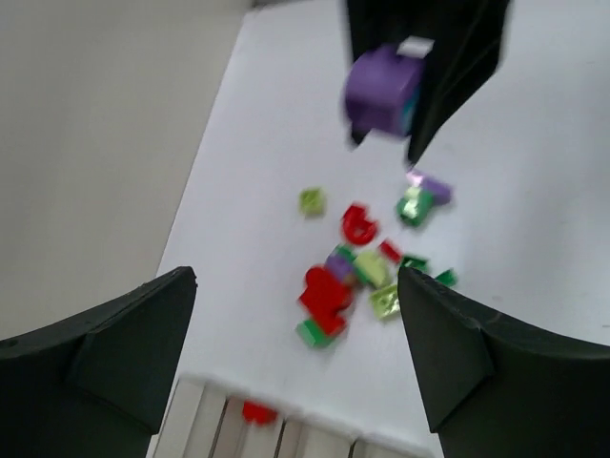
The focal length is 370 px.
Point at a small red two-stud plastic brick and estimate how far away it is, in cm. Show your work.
Position in the image: (257, 414)
Edges: (242, 409), (274, 420)
Size in pixels = sqrt((274 - 242)^2 + (420 - 409)^2) = 34 px
Physical size: about 4.3 cm
Depth = focal length * physical size / size in pixels = 370 * 4.3 / 34 = 46.8 cm
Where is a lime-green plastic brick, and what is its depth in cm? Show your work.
Position in the image: (312, 199)
Edges: (312, 187), (312, 216)
Size in pixels = 216 - 187 = 29 px
Physical size: about 4.2 cm
Depth = focal length * physical size / size in pixels = 370 * 4.2 / 29 = 53.6 cm
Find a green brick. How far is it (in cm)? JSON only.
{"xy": [308, 329], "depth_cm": 45.4}
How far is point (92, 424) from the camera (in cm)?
8.2
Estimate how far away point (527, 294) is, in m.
0.422
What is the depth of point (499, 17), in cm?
16.0
